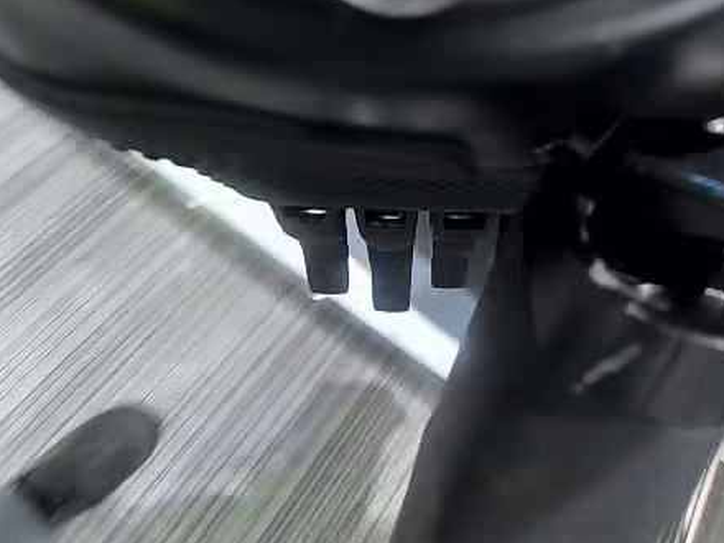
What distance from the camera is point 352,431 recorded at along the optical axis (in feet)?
1.898

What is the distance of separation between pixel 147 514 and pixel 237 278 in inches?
10.17

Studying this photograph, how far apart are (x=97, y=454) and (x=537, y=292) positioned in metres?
0.579

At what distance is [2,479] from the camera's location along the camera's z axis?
51.7 cm

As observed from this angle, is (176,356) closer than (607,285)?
No

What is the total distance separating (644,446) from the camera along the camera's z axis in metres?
0.056

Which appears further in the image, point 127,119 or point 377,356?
point 377,356

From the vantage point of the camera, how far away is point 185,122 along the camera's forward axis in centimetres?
6.4

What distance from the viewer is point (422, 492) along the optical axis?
0.284 feet

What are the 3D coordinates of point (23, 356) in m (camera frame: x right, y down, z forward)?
(-0.336, 0.088, 0.561)

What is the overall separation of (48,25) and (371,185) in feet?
0.122

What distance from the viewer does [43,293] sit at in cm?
58.6

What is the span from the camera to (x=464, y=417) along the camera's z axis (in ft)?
0.243

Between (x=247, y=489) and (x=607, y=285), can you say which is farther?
(x=247, y=489)

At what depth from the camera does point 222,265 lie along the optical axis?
61.6 cm

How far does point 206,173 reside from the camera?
7.5cm

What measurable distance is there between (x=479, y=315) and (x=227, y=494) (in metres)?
0.539

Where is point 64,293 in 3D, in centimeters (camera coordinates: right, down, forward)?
(-31.1, 2.6, 58.9)

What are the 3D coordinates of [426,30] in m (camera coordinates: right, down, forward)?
(0.007, -0.024, 0.051)

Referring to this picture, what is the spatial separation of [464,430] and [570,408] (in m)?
0.019
